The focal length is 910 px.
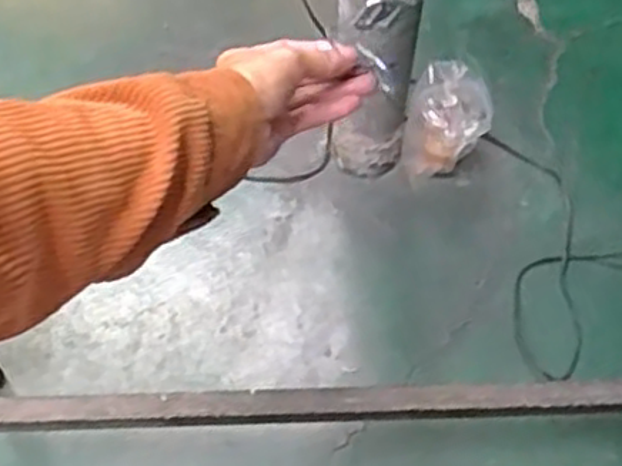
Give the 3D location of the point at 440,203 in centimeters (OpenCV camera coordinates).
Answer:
(21.6, -5.0, 153.3)

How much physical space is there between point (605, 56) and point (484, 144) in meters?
0.37

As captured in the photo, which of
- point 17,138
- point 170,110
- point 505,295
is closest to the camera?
point 17,138

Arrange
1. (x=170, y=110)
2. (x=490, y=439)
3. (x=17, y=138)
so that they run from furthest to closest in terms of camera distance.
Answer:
(x=490, y=439), (x=170, y=110), (x=17, y=138)

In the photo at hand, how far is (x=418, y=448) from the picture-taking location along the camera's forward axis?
4.256 feet

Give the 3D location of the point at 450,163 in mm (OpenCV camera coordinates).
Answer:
(235, -118, 1550)

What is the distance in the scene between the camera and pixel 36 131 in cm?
39.0

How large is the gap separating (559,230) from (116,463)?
2.600ft

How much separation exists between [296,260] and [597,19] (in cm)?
82.4

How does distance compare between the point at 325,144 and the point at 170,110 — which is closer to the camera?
the point at 170,110

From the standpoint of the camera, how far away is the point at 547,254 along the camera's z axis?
1.48 m

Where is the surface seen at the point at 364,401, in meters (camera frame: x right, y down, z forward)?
(0.057, 0.179, 0.970)

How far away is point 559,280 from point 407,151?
333 millimetres

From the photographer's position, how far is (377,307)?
1.44 metres

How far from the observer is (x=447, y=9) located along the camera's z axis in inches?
73.16

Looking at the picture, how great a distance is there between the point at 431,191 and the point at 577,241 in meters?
0.25

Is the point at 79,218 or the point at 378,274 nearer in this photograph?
the point at 79,218

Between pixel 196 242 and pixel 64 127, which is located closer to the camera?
pixel 64 127

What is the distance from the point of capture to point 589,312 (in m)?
1.42

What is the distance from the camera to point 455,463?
4.180 ft

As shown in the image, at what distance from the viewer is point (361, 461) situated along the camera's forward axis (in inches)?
50.97

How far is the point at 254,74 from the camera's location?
20.72 inches

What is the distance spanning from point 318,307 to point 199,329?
190mm
